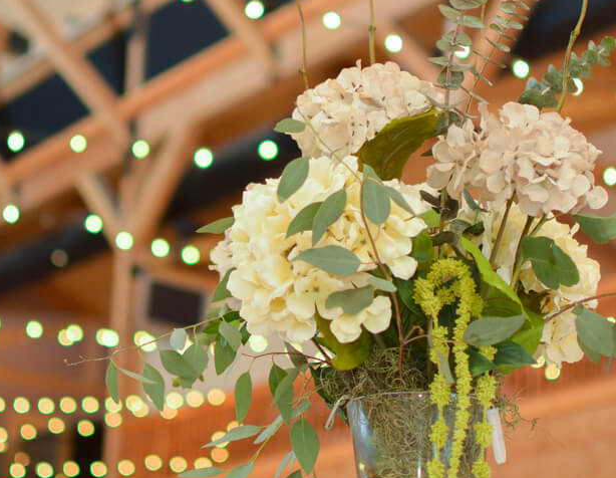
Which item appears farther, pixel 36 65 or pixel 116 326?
pixel 36 65

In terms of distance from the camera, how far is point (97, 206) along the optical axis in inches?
345

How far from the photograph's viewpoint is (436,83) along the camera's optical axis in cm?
136

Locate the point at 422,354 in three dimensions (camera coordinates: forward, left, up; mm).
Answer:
(1306, -124, -125)

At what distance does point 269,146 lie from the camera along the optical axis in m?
7.19

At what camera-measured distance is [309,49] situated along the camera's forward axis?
24.9 feet

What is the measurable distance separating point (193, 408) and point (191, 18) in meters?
2.74

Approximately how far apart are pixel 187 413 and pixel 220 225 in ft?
22.4

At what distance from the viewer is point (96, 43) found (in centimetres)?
928

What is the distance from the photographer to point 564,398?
20.1ft

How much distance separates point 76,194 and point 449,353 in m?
9.25

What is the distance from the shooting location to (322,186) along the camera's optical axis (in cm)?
125

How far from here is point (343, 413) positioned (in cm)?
140

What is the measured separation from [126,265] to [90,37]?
6.36 feet

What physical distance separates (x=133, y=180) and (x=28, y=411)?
201 inches

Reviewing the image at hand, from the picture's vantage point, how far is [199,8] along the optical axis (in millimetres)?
8569

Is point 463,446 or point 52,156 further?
point 52,156

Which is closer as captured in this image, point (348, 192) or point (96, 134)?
point (348, 192)

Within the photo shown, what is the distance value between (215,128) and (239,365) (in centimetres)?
208

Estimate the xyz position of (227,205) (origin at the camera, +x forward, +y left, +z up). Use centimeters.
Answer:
(933, 62, 26)

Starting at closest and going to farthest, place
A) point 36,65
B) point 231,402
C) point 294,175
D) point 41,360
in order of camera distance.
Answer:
point 294,175 < point 231,402 < point 36,65 < point 41,360

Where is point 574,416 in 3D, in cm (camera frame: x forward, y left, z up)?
(607, -134, -89)

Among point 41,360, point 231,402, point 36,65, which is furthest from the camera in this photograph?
point 41,360
